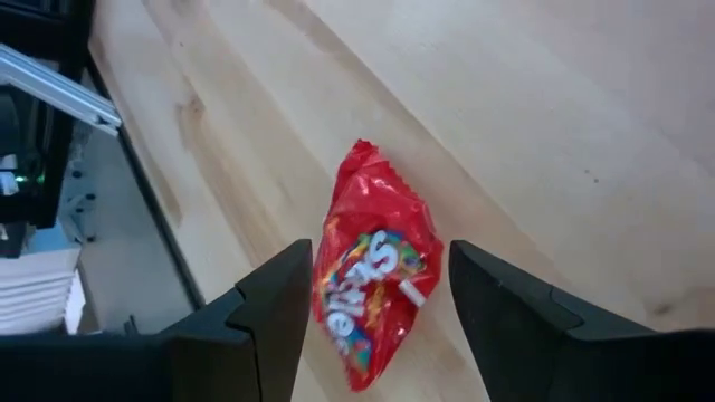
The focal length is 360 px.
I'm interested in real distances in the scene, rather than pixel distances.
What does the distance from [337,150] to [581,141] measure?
0.092 m

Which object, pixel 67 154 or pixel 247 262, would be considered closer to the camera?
pixel 247 262

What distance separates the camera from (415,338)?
142mm

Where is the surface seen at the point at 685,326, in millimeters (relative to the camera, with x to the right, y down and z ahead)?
(83, 32, 91)

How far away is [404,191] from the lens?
0.129m

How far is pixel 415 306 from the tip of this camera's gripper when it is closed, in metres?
0.026

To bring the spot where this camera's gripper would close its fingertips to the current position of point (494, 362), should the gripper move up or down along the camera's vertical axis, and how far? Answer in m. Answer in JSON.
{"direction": "down", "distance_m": 0.018}

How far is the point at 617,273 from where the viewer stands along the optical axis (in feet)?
0.324

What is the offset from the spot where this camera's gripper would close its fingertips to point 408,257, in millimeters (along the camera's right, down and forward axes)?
(7, 1, 13)

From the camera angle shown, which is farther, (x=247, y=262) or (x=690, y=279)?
(x=247, y=262)

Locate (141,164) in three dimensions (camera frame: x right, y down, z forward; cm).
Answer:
(-17.6, -2.7, 29.8)

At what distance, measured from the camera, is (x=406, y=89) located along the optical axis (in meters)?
0.136

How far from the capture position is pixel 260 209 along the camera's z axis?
0.650 ft

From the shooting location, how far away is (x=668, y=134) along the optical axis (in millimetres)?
90

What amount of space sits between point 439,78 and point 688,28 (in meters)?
0.065

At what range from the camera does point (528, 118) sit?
0.110m

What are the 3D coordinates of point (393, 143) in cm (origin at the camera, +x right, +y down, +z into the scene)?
(1.5, -2.1, 14.1)

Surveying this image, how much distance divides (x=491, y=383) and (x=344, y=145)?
0.105 metres

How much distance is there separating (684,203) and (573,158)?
0.089 ft

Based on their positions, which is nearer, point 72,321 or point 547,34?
point 547,34

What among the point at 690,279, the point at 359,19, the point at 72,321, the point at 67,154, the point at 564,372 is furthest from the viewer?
the point at 72,321

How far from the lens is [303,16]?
16.8 cm

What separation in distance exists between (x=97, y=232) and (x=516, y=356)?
3.902 m

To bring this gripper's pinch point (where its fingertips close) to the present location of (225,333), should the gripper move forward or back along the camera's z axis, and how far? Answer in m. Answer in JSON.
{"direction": "back", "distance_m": 0.051}

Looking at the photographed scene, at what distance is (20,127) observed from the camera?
446 millimetres

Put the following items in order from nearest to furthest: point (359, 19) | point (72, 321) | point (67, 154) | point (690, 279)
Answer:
point (690, 279) < point (359, 19) < point (67, 154) < point (72, 321)

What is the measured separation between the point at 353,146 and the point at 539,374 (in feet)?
0.334
